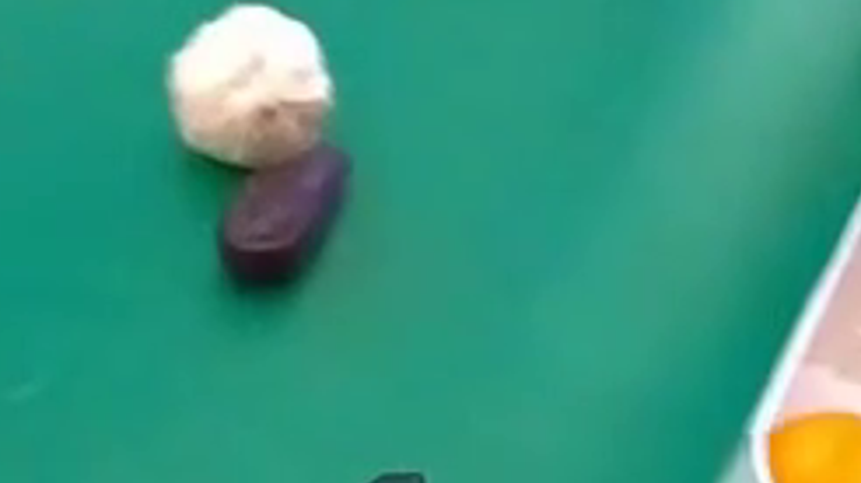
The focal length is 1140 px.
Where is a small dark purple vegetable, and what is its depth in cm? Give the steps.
Position in the image: (285, 211)
Endpoints: (242, 190), (322, 234)
Apparent span = sqrt((322 - 242)^2 + (234 - 190)^2) = 91 px
Real span: about 2.4 cm
Depth = focal length * real span / apparent span = 1140 * 2.4 / 91 = 30.1 cm
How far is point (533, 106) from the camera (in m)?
0.396
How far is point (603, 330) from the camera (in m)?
0.342
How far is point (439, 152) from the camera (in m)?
0.369
